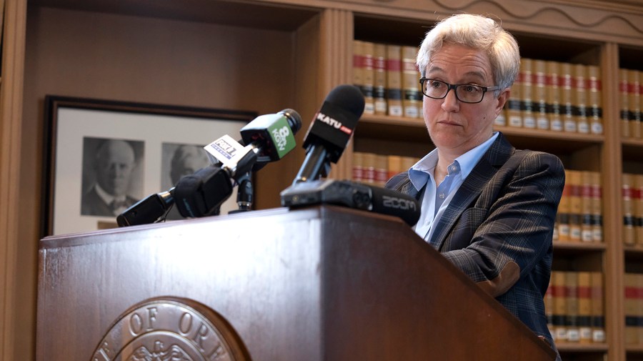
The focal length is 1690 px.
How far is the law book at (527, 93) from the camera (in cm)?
727.0
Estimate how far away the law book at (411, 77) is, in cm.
688.7
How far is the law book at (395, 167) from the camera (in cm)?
689.5
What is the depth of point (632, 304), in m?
7.43
